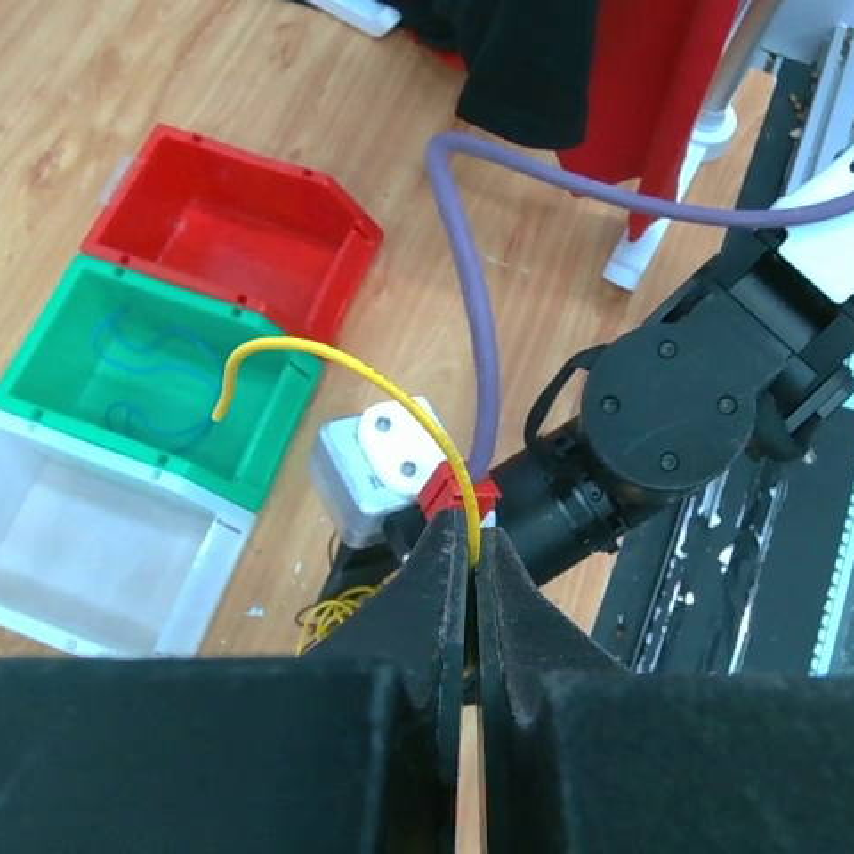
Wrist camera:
Range to the green plastic bin near (267, 427) (cm)? Format: JSON
Answer:
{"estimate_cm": 53.6}
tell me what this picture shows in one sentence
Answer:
a dark gripper holds a yellow cable above a wood-look surface, with red, green and white open bins on the left and a black robot arm with a purple cable on the right.
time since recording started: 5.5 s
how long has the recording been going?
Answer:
5.5 seconds
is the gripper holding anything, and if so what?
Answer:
it's holding a thin yellow cable.
Measure the green plastic bin near (267, 427) for me, longest side. In cm, please. Format: JSON
Answer:
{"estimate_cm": 18.4}
Does the green plastic bin near (267, 427) have a width larger than 6.1 cm? Format: JSON
Answer:
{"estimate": true}
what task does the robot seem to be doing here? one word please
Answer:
sorting
